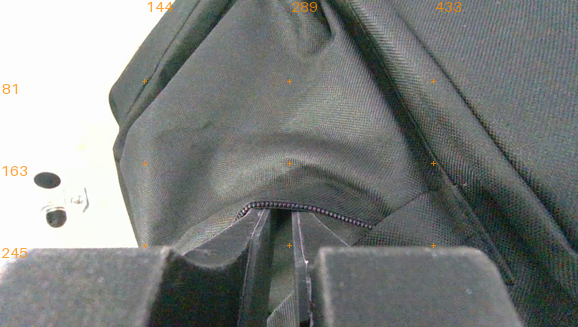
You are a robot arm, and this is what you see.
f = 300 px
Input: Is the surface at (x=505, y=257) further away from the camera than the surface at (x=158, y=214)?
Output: No.
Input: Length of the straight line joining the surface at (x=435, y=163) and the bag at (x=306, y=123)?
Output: approx 6.4 centimeters
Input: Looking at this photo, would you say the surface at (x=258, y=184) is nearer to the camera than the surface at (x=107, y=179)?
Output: Yes.
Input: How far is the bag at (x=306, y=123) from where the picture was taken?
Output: Somewhere near 15.4 centimeters.
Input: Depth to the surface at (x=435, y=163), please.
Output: 13.4 centimeters, roughly.
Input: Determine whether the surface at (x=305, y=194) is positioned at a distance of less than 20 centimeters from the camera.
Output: Yes.
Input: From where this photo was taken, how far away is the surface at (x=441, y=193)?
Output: I'd say 13.2 centimeters.
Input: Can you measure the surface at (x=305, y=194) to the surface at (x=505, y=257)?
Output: That's roughly 8.9 centimeters.
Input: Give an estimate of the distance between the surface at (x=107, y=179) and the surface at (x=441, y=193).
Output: That's roughly 41.4 centimeters.
